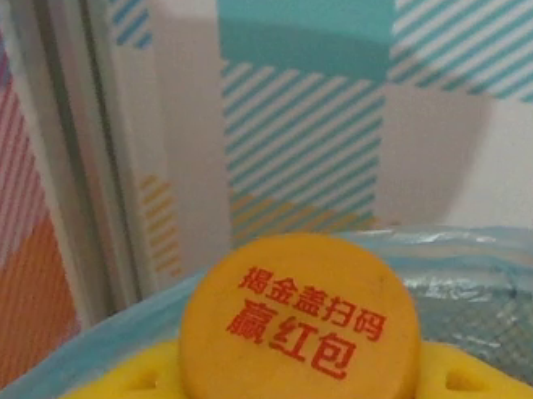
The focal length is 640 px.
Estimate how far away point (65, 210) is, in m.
0.375
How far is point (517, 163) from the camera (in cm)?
32.2
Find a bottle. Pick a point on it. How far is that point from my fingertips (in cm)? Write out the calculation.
Where the fingertips would meet: at (307, 390), depth ≈ 9.3 cm
Bottle: at (298, 341), depth ≈ 7.5 cm
Ahead = object depth − fingertip depth = 7.5 − 9.3 = -1.8 cm
Right of the fingertips ≈ -0.1 cm
Down from the fingertips ≈ -1.3 cm
Total distance = √(ahead² + right² + down²) = √((-1.8)² + (-0.1)² + (-1.3)²) = 2.2 cm
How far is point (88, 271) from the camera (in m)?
0.407
